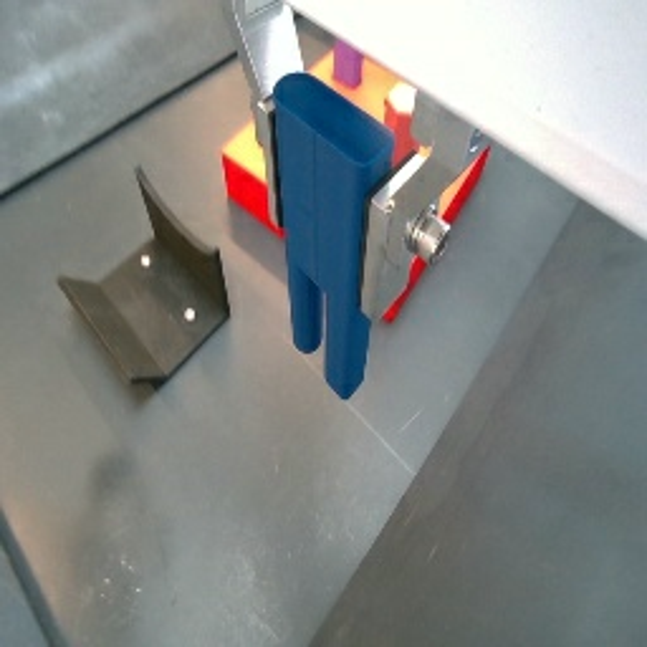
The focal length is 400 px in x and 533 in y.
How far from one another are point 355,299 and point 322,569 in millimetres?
214

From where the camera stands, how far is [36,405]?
0.348 m

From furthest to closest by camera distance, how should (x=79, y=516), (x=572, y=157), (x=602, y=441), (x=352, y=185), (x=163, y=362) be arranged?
(x=163, y=362) → (x=79, y=516) → (x=602, y=441) → (x=352, y=185) → (x=572, y=157)

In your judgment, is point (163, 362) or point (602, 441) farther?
point (163, 362)

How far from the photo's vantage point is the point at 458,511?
0.273m

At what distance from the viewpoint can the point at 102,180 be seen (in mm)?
478

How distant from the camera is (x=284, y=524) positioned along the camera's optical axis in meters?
0.311

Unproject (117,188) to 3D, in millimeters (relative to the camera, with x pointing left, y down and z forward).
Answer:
(239, -122, 472)

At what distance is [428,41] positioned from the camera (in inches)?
2.98

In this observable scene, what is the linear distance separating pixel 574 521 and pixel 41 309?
466mm

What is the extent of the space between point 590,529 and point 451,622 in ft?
0.280

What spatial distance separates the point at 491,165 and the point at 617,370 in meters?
0.303

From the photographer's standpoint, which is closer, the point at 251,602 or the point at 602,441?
the point at 602,441

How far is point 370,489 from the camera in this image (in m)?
0.326

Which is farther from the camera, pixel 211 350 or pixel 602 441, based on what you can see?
pixel 211 350

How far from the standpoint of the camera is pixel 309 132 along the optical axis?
11.1 cm

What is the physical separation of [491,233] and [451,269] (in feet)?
0.233

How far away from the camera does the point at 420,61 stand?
0.078 m

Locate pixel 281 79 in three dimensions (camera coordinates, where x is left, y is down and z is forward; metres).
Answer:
(0.011, -0.056, 0.121)

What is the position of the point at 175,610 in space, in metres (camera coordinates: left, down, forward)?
(0.101, 0.156, 0.282)

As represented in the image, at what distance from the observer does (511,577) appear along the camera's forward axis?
22.0 centimetres

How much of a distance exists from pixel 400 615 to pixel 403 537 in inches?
1.90

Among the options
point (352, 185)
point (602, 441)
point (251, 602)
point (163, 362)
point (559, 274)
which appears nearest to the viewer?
point (352, 185)
